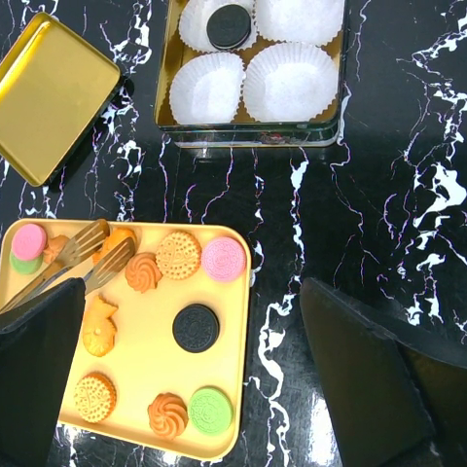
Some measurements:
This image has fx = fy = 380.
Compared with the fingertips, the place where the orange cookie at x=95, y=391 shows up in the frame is lower.
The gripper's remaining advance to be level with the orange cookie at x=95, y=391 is 0.052m.
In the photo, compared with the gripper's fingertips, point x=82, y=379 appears lower.
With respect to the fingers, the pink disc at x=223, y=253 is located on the right.
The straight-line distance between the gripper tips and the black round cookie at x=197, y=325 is 0.227m.
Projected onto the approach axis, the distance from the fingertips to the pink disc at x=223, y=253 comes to 0.146m.
